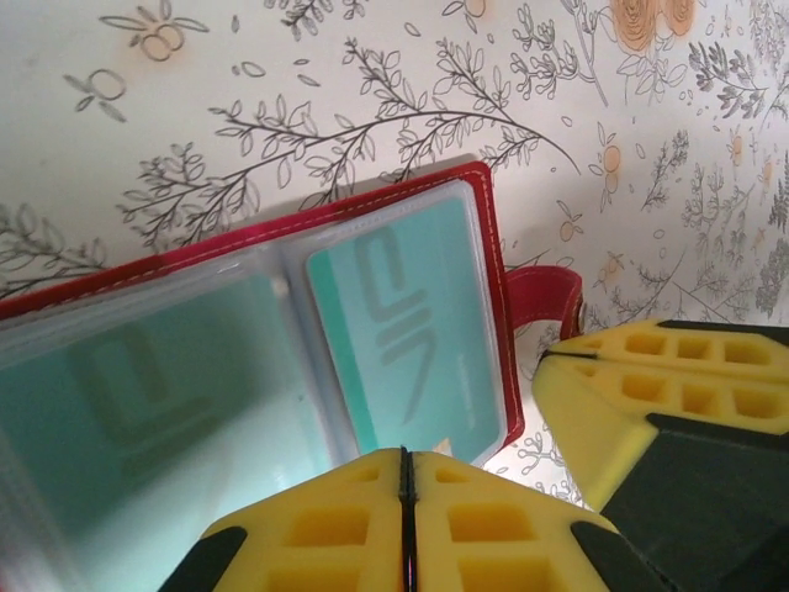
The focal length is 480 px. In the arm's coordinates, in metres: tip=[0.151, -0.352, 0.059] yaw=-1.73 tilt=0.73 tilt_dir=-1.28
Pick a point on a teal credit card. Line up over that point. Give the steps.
Teal credit card: pixel (398, 289)
Going straight down, the gripper lands at: (319, 417)
Error right in the picture ~ 0.025 m
Error up in the picture ~ 0.030 m
Picture right, in the arm's axes = (cos(yaw), sin(yaw)) = (cos(-1.73), sin(-1.73)) = (-0.159, -0.987)
Picture up, in the arm's axes = (-sin(yaw), cos(yaw)) = (0.987, -0.159)
Move = error right * picture right + error up * picture up = 0.025 * (-0.159, -0.987) + 0.030 * (0.987, -0.159) = (0.026, -0.029) m
Goal = tip + move = (0.151, -0.352) + (0.026, -0.029) = (0.177, -0.381) m
Length of the move = sqrt(0.026**2 + (-0.029)**2) = 0.039 m
Lined up before moving (within 0.02 m)? 0.039 >= 0.02, so no
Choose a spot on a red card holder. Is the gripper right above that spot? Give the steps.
Red card holder: pixel (535, 292)
Going straight down, the gripper lands at: (319, 417)
Error right in the picture ~ 0.092 m
Error up in the picture ~ 0.022 m
Picture right, in the arm's axes = (cos(yaw), sin(yaw)) = (cos(-1.73), sin(-1.73)) = (-0.159, -0.987)
Picture up, in the arm's axes = (-sin(yaw), cos(yaw)) = (0.987, -0.159)
Move = error right * picture right + error up * picture up = 0.092 * (-0.159, -0.987) + 0.022 * (0.987, -0.159) = (0.007, -0.094) m
Goal = tip + move = (0.151, -0.352) + (0.007, -0.094) = (0.158, -0.446) m
Length of the move = sqrt(0.007**2 + (-0.094)**2) = 0.094 m
Lined up (within 0.02 m)? 0.094 >= 0.02, so no
